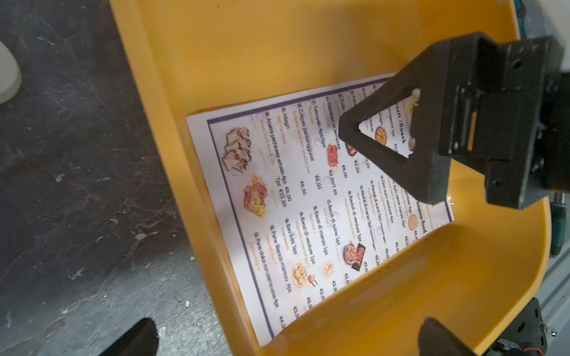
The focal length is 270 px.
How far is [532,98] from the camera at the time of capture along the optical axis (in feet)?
0.359

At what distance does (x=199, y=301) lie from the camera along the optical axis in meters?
0.164

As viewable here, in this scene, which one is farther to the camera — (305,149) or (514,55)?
(305,149)

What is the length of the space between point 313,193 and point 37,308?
0.540ft

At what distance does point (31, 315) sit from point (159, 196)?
0.080m

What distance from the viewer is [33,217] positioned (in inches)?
5.25

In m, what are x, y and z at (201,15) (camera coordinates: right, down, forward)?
(-0.052, -0.094, 0.166)

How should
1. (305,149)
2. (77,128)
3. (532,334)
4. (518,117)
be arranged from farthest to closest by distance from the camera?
(532,334) → (305,149) → (77,128) → (518,117)

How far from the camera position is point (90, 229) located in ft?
0.469

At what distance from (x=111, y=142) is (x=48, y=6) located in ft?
0.232

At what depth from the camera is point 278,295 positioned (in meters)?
0.178

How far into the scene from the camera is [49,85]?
13.8 cm

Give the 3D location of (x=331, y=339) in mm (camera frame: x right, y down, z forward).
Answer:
(32, 105, 182)

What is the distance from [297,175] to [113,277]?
4.87 inches

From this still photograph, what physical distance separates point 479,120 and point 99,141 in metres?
0.192

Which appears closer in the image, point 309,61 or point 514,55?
point 514,55

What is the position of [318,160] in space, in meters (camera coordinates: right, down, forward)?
(0.024, -0.012, 0.193)

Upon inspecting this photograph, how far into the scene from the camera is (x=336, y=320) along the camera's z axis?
190 millimetres

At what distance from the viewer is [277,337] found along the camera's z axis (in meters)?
0.177

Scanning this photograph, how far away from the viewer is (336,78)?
205 millimetres

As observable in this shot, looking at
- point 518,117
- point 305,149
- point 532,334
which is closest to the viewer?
point 518,117

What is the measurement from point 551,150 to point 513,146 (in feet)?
0.078

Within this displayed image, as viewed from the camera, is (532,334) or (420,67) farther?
(532,334)
